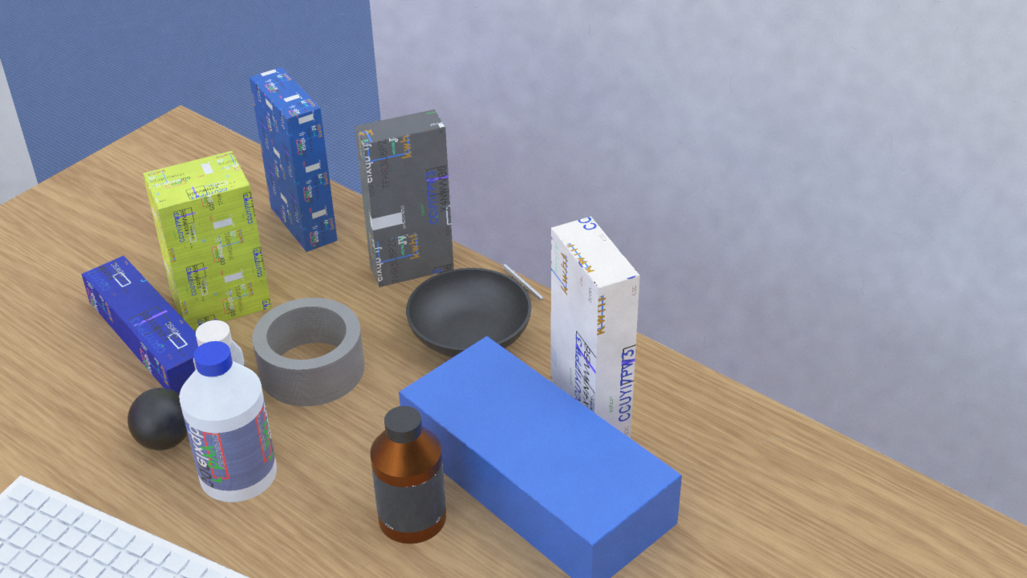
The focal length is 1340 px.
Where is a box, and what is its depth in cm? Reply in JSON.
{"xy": [294, 158], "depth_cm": 136.8}
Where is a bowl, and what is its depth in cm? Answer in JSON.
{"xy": [468, 310], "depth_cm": 136.3}
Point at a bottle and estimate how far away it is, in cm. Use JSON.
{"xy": [408, 478], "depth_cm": 108.5}
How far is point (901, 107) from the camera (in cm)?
142.8
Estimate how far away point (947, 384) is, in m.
1.586
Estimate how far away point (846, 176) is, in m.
1.521
